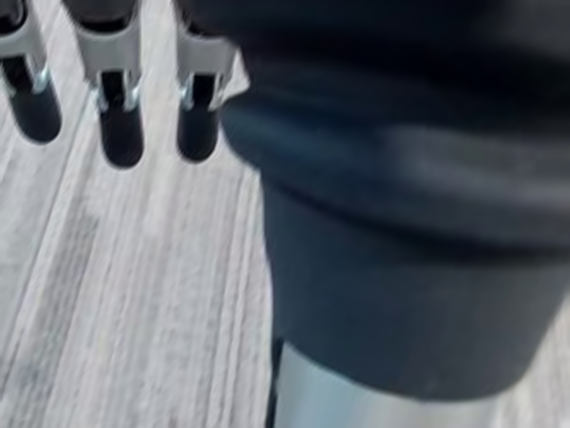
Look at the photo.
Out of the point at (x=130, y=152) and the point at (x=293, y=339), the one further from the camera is the point at (x=130, y=152).
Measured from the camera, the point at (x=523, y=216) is 5.7 centimetres away.
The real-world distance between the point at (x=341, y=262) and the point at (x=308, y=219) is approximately 0.6 centimetres.
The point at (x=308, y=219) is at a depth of 6.4 centimetres.
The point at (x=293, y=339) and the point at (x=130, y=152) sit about 15.1 centimetres from each other.
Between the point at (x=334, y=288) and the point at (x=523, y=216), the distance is 2.2 centimetres.
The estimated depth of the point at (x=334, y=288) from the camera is 6.6 centimetres.
